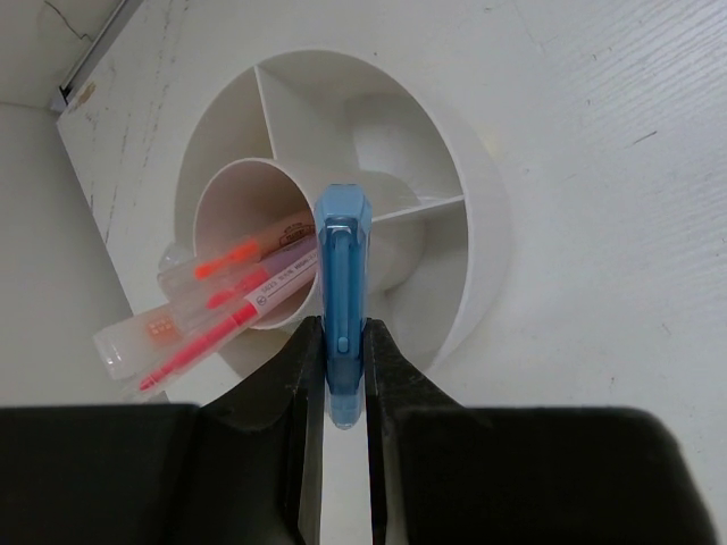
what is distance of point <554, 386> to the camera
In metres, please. ~0.231 m
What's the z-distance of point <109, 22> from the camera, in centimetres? ~36.6 cm
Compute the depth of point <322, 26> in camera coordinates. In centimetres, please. ~26.7 cm
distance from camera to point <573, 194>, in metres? ~0.214 m
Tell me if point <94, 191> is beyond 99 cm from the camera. no
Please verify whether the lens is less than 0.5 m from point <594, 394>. yes
